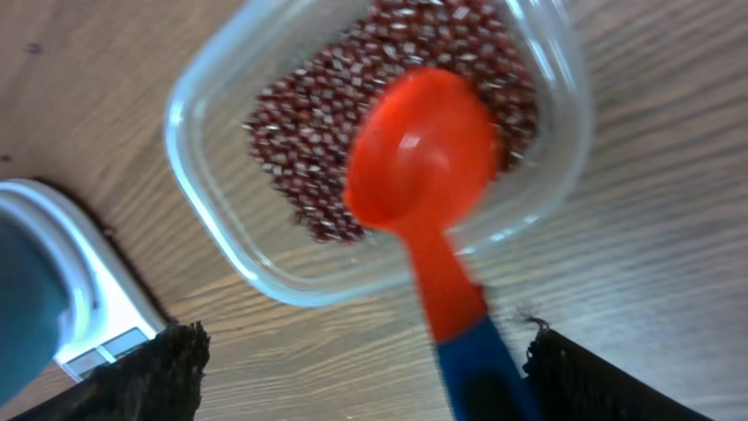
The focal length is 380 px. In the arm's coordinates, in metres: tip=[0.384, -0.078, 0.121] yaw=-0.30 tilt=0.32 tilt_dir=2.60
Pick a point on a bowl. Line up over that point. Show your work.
Bowl: pixel (310, 274)
Going straight down, the gripper lands at: (442, 195)
Gap right in the picture ≈ -0.086 m
Gap up in the picture ≈ -0.065 m
Picture right, in the arm's axes = (cos(yaw), sin(yaw)) = (cos(-0.30), sin(-0.30)) = (0.955, -0.296)
Picture up, in the arm's axes = (-sin(yaw), cos(yaw)) = (0.296, 0.955)
Move = gap right × picture right + gap up × picture up = -0.086 × (0.955, -0.296) + (-0.065) × (0.296, 0.955) = (-0.101, -0.037) m
New position = tip + move = (0.384, -0.078) + (-0.101, -0.037) = (0.283, -0.115) m
Length of the move = √((-0.101)² + (-0.037)²) = 0.108 m
Lined up to begin with (within 0.02 m)? 0.108 ≥ 0.02, so no
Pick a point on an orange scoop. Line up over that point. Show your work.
Orange scoop: pixel (424, 157)
Going straight down, the gripper lands at: (442, 195)
Gap right in the picture ≈ 0.000 m
Gap up in the picture ≈ 0.036 m
Picture right, in the arm's axes = (cos(yaw), sin(yaw)) = (cos(-0.30), sin(-0.30)) = (0.955, -0.296)
Picture up, in the arm's axes = (-sin(yaw), cos(yaw)) = (0.296, 0.955)
Move = gap right × picture right + gap up × picture up = 0.000 × (0.955, -0.296) + 0.036 × (0.296, 0.955) = (0.011, 0.034) m
New position = tip + move = (0.384, -0.078) + (0.011, 0.034) = (0.395, -0.044) m
Length of the move = √(0.011² + 0.034²) = 0.036 m
Lined up to begin with (within 0.02 m)? 0.036 ≥ 0.02, so no
